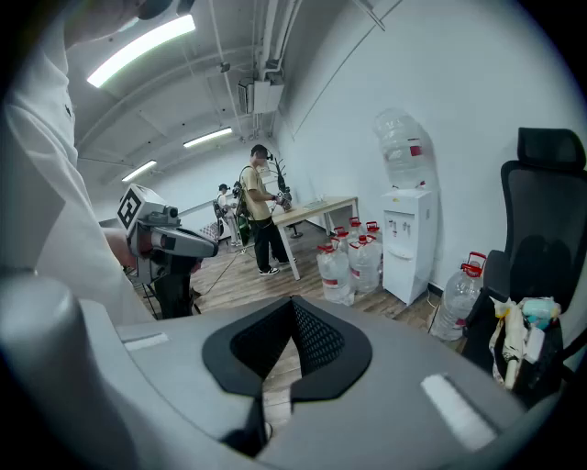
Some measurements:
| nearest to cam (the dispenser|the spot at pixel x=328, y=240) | the dispenser |
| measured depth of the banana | no banana in this image |
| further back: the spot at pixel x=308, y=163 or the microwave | not in this picture |
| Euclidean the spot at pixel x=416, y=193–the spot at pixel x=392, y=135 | 375 mm |
